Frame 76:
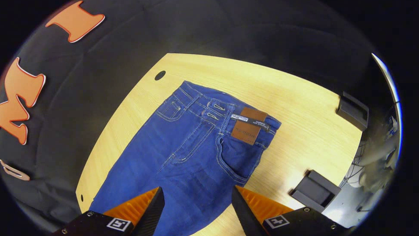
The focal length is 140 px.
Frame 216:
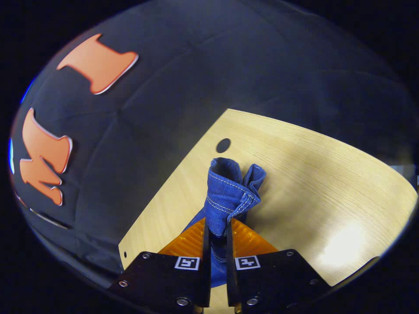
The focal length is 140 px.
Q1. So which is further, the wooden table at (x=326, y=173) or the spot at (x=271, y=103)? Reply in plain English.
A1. The spot at (x=271, y=103) is the more distant one.

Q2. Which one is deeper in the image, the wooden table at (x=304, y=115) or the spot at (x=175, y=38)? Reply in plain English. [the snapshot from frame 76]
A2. The spot at (x=175, y=38) is deeper.

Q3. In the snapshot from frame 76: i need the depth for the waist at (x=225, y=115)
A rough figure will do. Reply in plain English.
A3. The camera is 0.24 m from the waist at (x=225, y=115).

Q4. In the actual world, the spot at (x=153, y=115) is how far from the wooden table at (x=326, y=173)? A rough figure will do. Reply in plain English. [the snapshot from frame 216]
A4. Best guess: 0.46 m.

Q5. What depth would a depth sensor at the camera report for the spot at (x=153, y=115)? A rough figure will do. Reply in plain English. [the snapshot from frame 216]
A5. Roughly 0.38 m from the viewpoint.

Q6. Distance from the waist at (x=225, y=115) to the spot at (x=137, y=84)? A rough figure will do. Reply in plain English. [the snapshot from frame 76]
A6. Around 0.51 m.

